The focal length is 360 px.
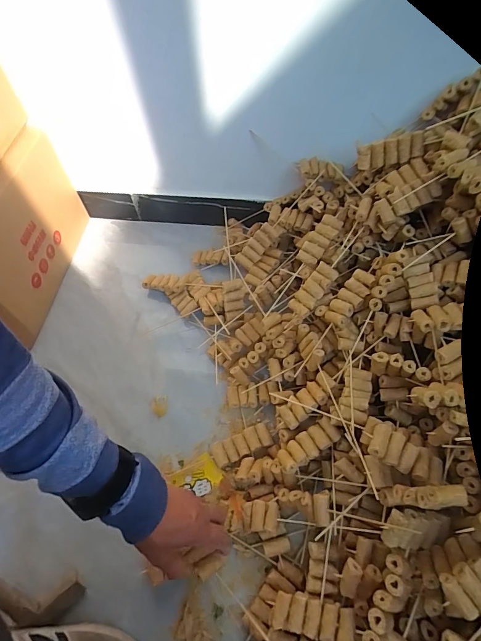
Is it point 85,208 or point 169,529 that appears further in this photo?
point 85,208

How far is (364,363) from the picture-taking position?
56.2 centimetres

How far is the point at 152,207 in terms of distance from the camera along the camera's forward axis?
0.839 meters

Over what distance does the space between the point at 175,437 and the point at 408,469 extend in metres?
0.360

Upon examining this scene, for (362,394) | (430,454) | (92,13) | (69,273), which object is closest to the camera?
(430,454)

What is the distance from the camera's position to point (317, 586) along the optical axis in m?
0.453

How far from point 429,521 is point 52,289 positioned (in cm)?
76.3

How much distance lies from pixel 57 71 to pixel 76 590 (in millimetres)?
1006

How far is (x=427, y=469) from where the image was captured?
426 millimetres

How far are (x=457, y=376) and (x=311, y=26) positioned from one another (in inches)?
19.43

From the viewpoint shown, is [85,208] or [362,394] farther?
[85,208]

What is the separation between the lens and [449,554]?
39.6cm

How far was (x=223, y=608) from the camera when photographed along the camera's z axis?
487 mm

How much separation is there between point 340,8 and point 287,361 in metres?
0.494

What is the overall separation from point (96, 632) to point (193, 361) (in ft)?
1.313

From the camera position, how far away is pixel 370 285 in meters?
0.557

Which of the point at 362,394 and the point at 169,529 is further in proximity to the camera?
the point at 362,394

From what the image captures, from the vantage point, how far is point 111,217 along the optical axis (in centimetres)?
88.1

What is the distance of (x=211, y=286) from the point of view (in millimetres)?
713

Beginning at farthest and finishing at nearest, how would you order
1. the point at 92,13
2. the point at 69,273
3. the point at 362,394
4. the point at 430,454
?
the point at 69,273 → the point at 92,13 → the point at 362,394 → the point at 430,454

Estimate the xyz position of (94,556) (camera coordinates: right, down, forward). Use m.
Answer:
(-0.220, 0.354, 0.538)

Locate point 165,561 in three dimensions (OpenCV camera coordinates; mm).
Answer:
(-81, 259, 386)

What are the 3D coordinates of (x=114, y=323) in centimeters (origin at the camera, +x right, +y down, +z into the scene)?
(-25.2, 0.6, 71.5)
